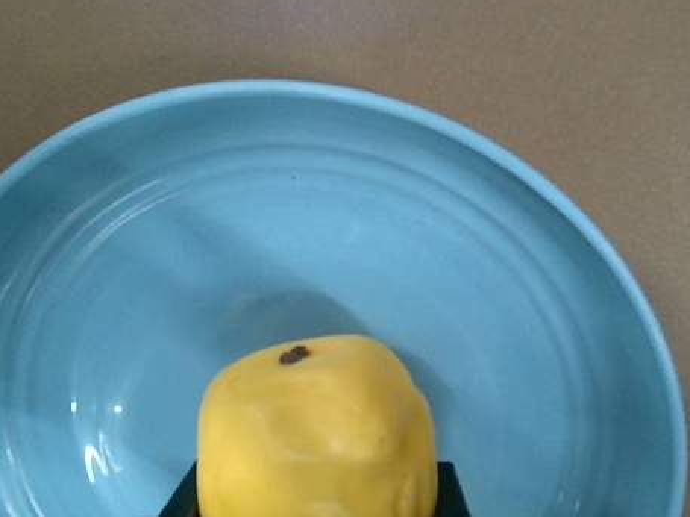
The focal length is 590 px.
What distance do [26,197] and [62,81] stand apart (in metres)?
0.033

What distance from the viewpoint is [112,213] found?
15.0 cm

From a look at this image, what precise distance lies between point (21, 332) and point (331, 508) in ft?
0.330

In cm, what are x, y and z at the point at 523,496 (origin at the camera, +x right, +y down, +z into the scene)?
(5.0, 6.6, 15.9)

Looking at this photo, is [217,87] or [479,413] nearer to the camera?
[217,87]

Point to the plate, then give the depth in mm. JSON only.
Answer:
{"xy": [545, 307], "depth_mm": 145}

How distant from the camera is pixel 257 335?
159mm

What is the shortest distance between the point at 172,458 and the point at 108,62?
109 mm

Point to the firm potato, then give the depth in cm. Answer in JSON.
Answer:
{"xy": [317, 496], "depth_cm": 11.4}

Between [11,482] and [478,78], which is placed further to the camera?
[11,482]

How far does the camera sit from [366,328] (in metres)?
0.155

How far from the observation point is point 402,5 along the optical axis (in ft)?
0.465

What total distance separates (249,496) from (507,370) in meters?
0.074

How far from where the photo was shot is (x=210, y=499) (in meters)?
0.123

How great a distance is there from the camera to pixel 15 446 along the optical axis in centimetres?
16.7

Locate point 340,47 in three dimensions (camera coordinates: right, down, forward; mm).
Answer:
(-1, -51, 145)

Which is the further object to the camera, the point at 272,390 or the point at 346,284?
the point at 346,284

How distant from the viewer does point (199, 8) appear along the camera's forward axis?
0.479 feet

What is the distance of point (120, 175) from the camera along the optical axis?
0.474ft
